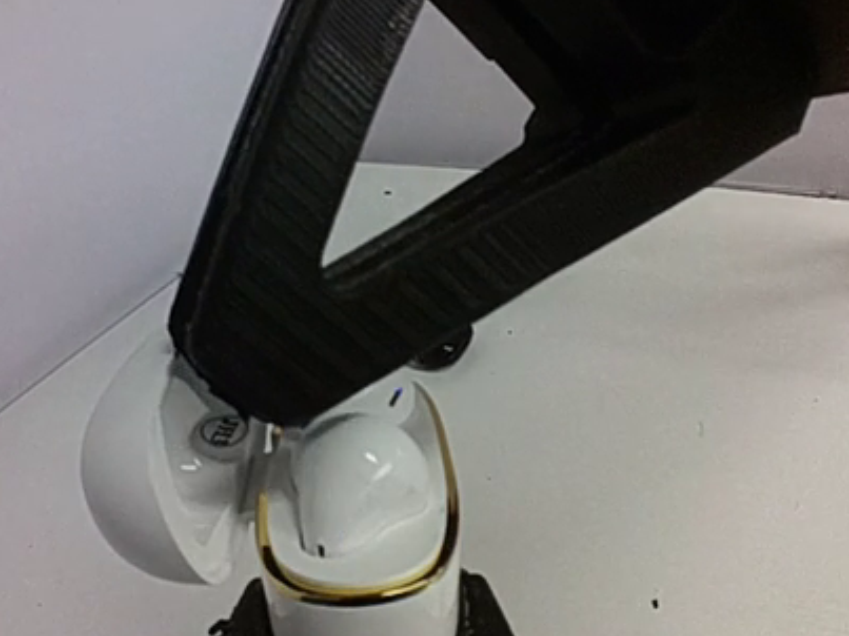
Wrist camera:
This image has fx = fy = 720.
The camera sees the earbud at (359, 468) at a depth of 7.0 centimetres.
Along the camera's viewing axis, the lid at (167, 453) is 6.9 centimetres out.
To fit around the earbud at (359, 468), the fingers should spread 1.4 centimetres.
